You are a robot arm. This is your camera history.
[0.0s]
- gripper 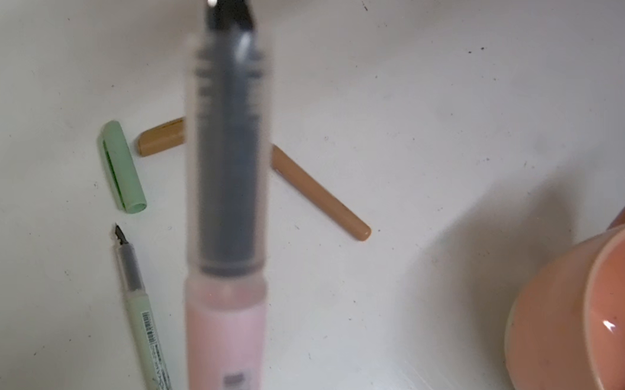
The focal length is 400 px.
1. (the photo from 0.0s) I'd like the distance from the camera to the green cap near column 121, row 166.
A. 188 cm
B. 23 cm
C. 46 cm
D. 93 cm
B
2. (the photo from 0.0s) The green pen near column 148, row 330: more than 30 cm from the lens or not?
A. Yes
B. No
B
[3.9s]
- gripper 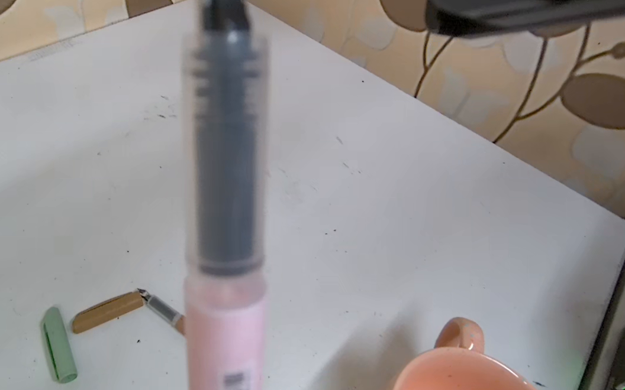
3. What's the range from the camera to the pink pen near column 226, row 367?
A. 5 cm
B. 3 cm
A
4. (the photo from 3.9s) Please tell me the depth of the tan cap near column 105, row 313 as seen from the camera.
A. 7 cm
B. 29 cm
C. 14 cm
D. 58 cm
B
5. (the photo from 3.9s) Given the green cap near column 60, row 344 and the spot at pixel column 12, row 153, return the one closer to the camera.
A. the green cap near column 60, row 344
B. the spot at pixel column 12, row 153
A
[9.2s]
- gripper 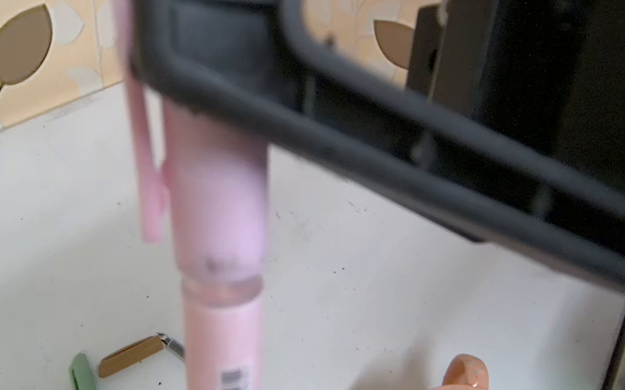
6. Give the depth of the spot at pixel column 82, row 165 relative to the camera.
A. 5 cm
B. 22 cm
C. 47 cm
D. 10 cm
C
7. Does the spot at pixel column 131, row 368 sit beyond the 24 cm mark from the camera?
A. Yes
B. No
A
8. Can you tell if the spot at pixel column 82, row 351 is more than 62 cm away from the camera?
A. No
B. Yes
A
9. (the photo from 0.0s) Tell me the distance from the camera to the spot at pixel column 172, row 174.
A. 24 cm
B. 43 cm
A
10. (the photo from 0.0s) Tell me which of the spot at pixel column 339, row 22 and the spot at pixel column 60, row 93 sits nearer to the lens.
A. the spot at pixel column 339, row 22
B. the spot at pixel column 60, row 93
B
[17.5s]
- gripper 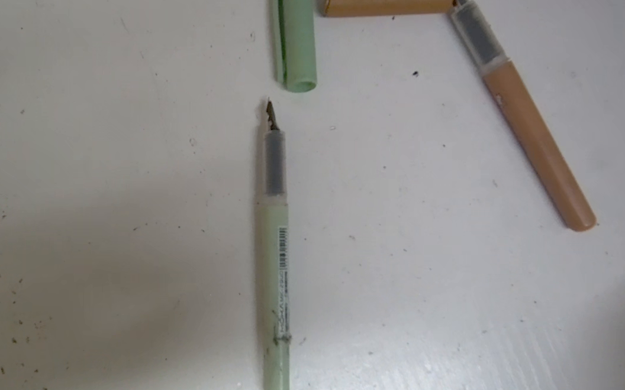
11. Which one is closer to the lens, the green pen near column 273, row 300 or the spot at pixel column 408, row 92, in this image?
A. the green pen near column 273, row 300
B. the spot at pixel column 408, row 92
A
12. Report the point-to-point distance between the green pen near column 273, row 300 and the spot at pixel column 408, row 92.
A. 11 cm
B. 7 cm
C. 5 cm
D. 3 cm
A
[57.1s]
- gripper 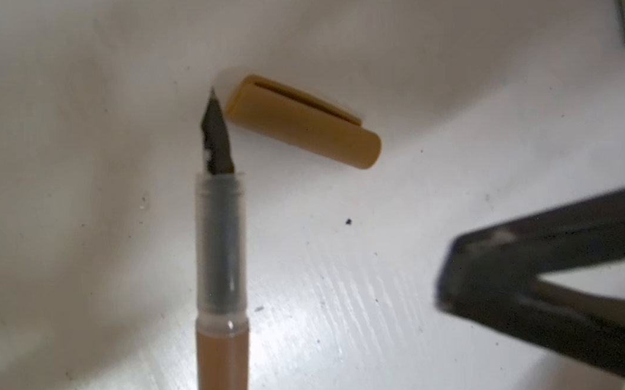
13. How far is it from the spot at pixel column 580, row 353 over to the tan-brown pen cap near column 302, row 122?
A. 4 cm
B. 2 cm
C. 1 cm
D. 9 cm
D
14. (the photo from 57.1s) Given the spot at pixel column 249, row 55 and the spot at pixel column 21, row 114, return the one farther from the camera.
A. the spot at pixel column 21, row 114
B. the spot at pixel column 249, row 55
B
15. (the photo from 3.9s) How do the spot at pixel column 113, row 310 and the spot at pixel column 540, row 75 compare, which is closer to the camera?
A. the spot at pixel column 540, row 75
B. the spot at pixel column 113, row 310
B
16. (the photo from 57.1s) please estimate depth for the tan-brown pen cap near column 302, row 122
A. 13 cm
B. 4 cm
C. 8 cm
A
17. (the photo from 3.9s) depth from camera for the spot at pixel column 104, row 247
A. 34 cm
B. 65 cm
A
